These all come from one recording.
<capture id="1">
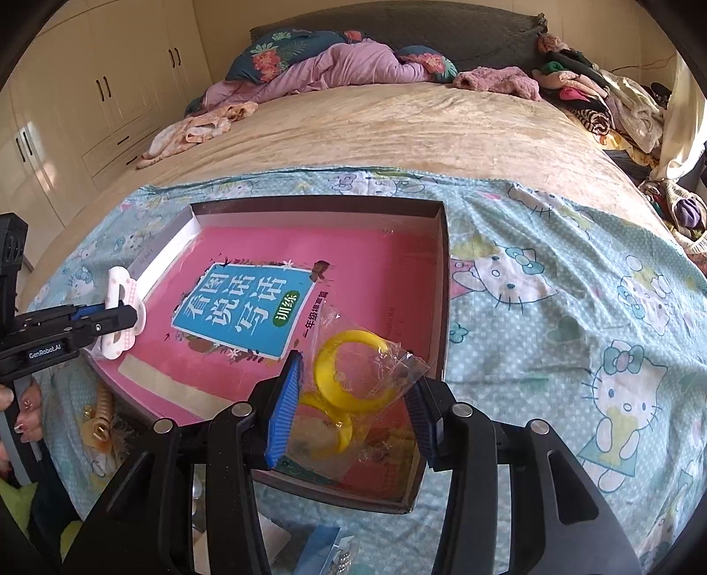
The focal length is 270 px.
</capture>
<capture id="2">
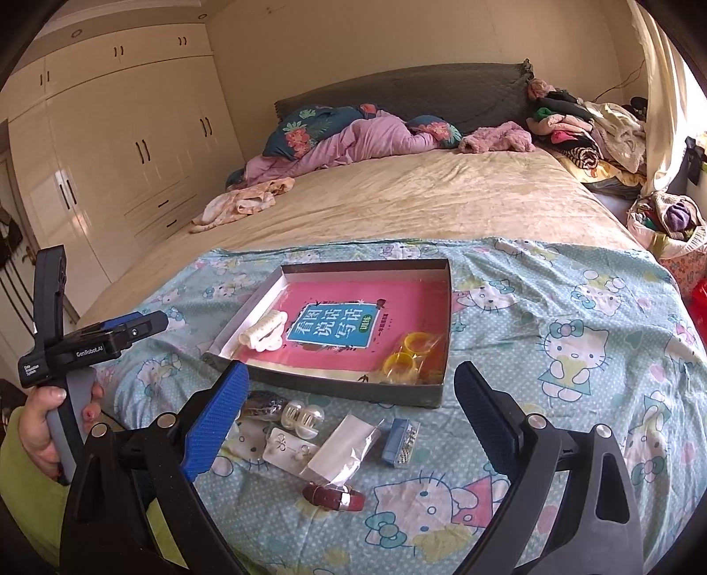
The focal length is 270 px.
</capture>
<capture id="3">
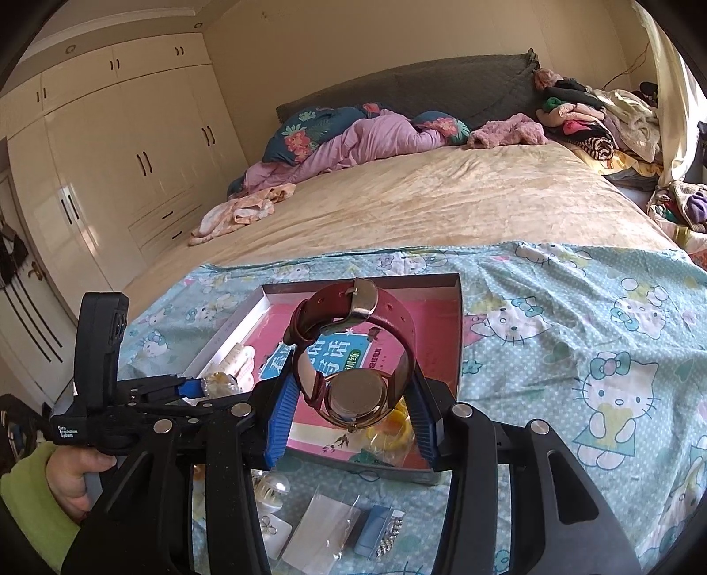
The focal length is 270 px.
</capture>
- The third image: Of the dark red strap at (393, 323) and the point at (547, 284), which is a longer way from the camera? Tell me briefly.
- My answer is the point at (547, 284).
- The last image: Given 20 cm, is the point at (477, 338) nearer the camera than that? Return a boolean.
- false
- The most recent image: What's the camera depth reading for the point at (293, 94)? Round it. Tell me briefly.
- Roughly 200 cm from the viewpoint.
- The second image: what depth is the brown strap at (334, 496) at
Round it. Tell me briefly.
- The camera is 15 cm from the brown strap at (334, 496).
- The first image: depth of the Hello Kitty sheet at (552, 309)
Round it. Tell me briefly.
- The Hello Kitty sheet at (552, 309) sits about 17 cm away.
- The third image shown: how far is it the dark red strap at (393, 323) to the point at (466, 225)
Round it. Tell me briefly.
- That's roughly 47 cm.
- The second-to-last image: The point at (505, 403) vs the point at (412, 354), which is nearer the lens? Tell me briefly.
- The point at (505, 403), I think.
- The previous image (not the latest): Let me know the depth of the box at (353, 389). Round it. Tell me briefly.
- Around 26 cm.
